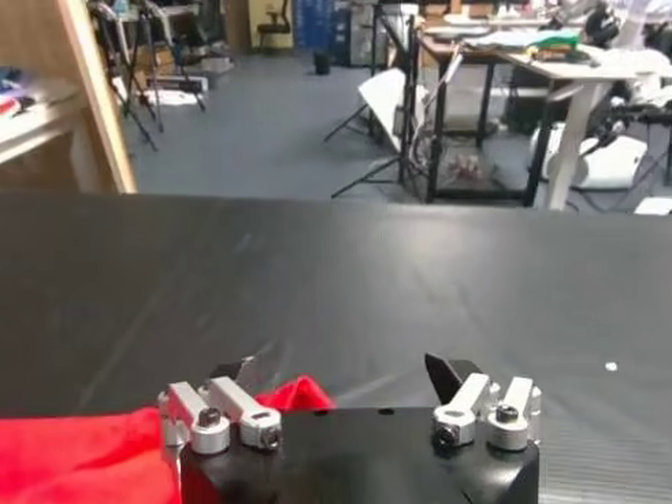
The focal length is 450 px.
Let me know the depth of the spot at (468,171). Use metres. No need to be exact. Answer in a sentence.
The spot at (468,171) sits about 2.69 metres away.
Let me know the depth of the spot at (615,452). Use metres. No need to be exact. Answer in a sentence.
The spot at (615,452) sits about 0.26 metres away.
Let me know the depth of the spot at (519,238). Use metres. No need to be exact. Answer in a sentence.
The spot at (519,238) sits about 0.46 metres away.
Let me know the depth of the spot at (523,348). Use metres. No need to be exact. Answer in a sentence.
The spot at (523,348) sits about 0.33 metres away.
